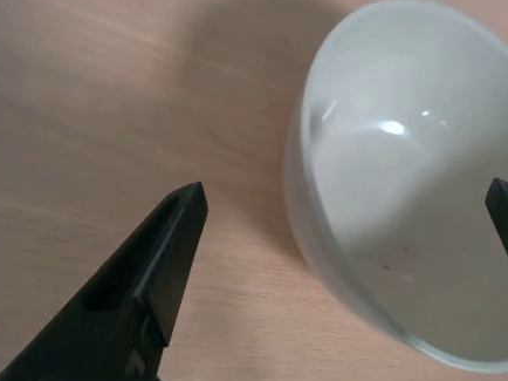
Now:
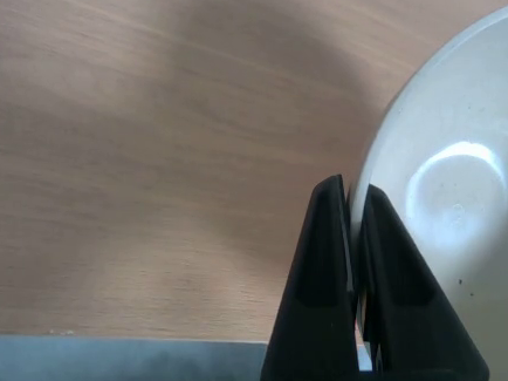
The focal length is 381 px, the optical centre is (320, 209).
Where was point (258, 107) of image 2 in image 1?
[263, 132]
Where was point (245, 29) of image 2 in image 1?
[253, 44]
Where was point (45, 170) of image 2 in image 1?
[13, 207]
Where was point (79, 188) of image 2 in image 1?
[52, 228]
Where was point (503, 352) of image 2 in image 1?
out of view
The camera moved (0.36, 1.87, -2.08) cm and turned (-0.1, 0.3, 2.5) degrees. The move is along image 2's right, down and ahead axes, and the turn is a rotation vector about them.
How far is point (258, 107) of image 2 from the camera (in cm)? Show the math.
Match in image 1: (263, 132)
Lens distortion: small
Without the rotation = (263, 132) rotated by (0.1, -0.3, -2.5) degrees = (258, 134)
Parallax in y = 134 - 107 = 27 px
Pixels from centre = 134 - 209 = -75 px
Depth = (focal length * move down - pixels from centre * move ahead) / parallax = (381 * 1.87 - (-75) * (-2.08)) / 27 = (712.47 - 156) / 27 = 556.47 / 27 = 20.6 cm
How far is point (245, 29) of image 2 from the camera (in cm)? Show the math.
Match in image 1: (253, 44)
Lens distortion: small
Without the rotation = (253, 44) rotated by (0.1, -0.3, -2.5) degrees = (244, 46)
Parallax in y = 46 - 29 = 17 px
Pixels from centre = 46 - 209 = -163 px
Depth = (focal length * move down - pixels from centre * move ahead) / parallax = (381 * 1.87 - (-163) * (-2.08)) / 17 = (712.47 - 339.04) / 17 = 373.43 / 17 = 22.0 cm
